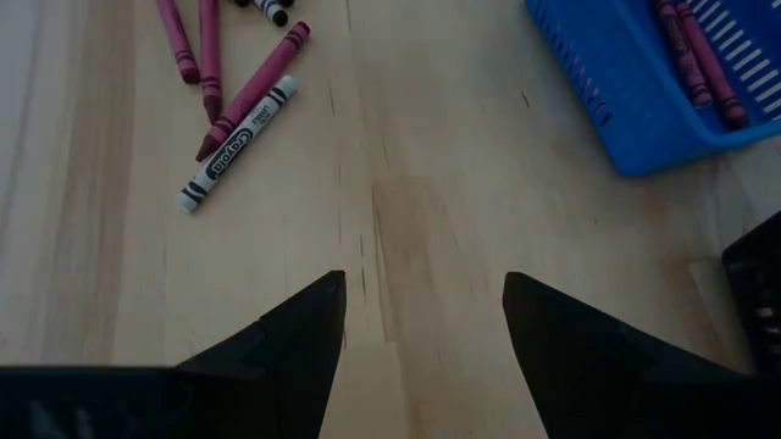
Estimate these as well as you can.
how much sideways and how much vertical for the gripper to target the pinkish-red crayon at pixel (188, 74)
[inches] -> Getting the TCP in line with the pinkish-red crayon at pixel (188, 74) takes 4.4 inches left and 2.3 inches up.
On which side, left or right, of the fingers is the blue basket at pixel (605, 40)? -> Compared with the jaws, the blue basket is off to the right.
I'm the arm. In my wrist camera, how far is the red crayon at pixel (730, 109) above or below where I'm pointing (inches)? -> Seen from the wrist camera, the red crayon at pixel (730, 109) sits off the gripper axis vertically, at 1.6 inches up.
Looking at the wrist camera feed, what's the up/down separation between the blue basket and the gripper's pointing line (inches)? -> The up/down move of the end effector in its own frame that lines it up with the blue basket is 2.8 inches up.
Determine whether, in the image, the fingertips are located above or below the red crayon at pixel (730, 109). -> In the image, the fingertips are below the red crayon at pixel (730, 109).
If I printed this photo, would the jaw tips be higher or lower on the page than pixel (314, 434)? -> In the photo, the jaw tips appear higher than pixel (314, 434).
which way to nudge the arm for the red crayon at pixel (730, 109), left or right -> The side of the gripper that the red crayon at pixel (730, 109) is on is the right.
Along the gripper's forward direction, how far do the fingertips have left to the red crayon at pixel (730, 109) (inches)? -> The red crayon at pixel (730, 109) lies ahead of the gripper tips, along the gripper axis, by 4.6 inches.
